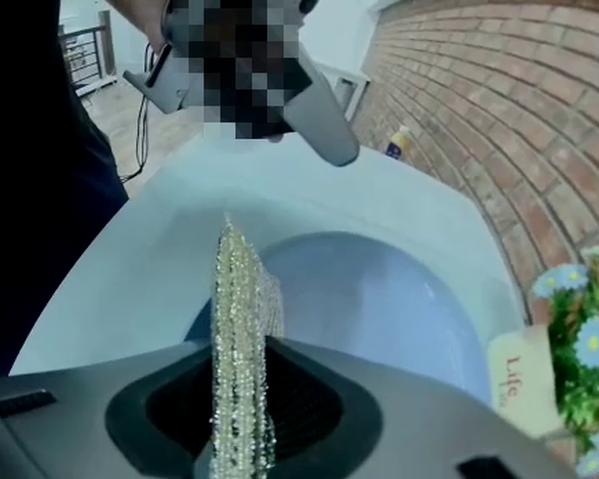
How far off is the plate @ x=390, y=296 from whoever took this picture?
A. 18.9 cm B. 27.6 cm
A.
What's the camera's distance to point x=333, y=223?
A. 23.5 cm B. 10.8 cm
A.
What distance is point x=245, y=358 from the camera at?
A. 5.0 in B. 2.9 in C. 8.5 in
B.
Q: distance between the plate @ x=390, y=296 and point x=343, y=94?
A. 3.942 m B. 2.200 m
B.
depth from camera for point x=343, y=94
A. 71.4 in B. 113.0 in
A.
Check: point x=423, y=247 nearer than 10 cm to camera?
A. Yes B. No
B.
